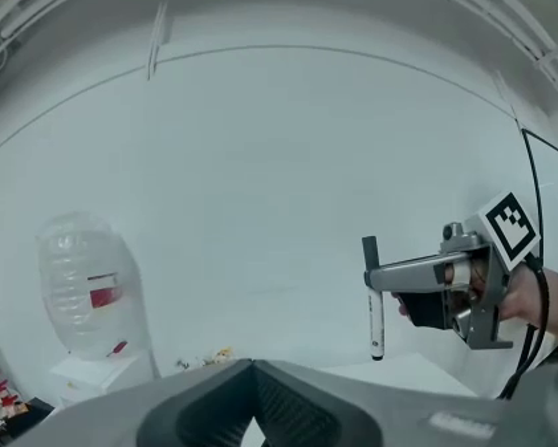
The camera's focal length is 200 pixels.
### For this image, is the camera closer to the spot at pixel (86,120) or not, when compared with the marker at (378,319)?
no

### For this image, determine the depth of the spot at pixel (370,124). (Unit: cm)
approximately 79.8 cm

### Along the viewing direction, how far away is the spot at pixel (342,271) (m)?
approximately 0.712 m

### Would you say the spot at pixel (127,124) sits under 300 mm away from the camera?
no

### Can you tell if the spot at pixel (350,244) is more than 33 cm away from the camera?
yes

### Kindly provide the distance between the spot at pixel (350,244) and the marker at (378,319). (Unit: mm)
approximately 549 mm

